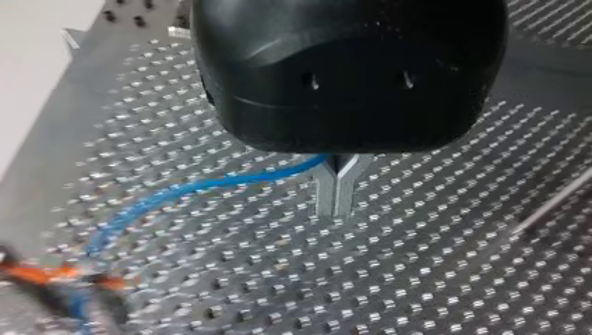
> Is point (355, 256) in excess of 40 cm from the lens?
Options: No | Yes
No
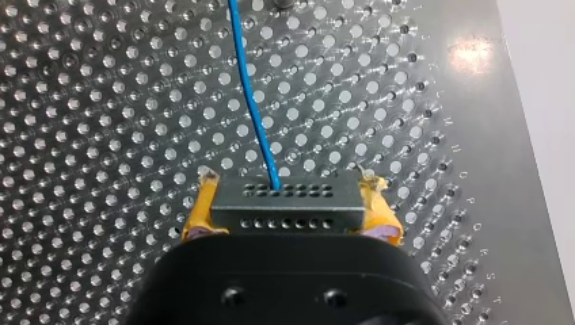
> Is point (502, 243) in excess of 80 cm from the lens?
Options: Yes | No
No
